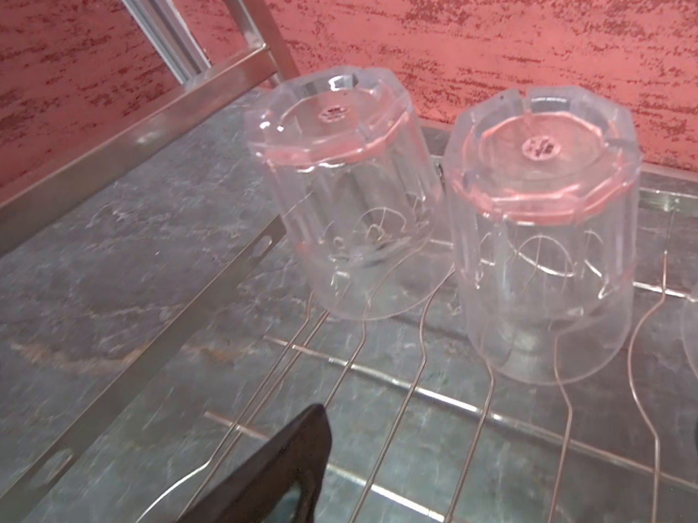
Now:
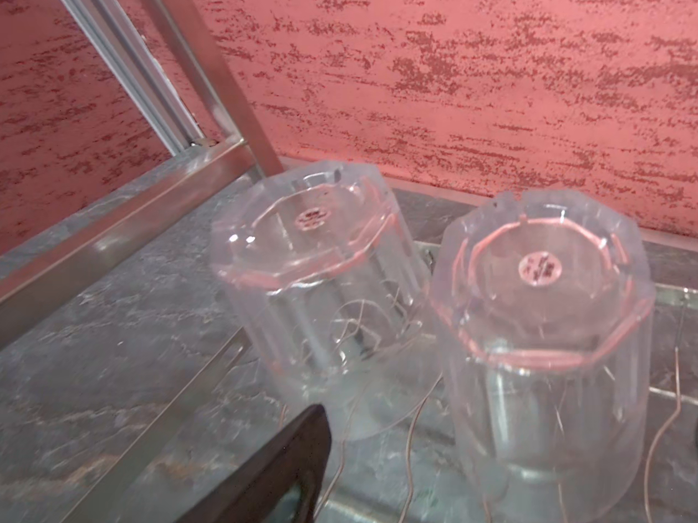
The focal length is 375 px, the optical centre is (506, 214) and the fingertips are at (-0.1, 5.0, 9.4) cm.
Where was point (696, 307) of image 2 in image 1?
[685, 213]
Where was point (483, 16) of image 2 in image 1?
out of view
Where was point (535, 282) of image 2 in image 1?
[537, 158]
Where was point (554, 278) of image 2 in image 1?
[554, 154]
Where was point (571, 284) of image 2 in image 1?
[568, 158]
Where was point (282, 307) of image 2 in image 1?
[310, 191]
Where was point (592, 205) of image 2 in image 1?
[595, 98]
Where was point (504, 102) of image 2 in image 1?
[513, 32]
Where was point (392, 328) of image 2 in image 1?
[406, 223]
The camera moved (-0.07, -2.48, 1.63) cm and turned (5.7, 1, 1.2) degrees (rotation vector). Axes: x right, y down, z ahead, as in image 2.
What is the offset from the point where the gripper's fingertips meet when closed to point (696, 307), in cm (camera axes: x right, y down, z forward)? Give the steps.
Match in image 1: (685, 213)
Lens distortion: small, but non-square pixels can throw off triangulation
Depth ≈ 26.1 cm
Right of the camera ≈ 13.2 cm
Down from the camera ≈ 6.1 cm
From the fingertips = (right, down, depth) - fingertips = (13.2, 6.1, 26.1) - (-0.1, 5.0, 9.4) = (13.3, 1.1, 16.7) cm
Between the fingers? no
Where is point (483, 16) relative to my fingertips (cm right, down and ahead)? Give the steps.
Match in image 1: out of view, so can't triangulate
Depth ≈ 28.1 cm
Right of the camera ≈ -1.7 cm
Down from the camera ≈ -13.9 cm
From the fingertips = (right, down, depth) - fingertips = (-1.7, -13.9, 28.1) - (-0.1, 5.0, 9.4) = (-1.6, -18.9, 18.7) cm
Between the fingers? no
